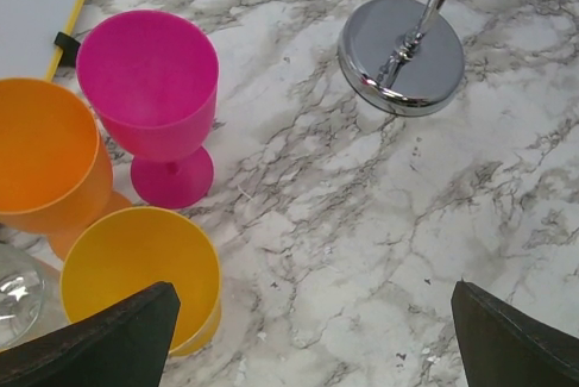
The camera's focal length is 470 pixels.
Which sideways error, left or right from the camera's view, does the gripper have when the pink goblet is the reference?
right

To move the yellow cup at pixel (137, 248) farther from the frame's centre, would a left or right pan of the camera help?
right

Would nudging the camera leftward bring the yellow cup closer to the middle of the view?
yes

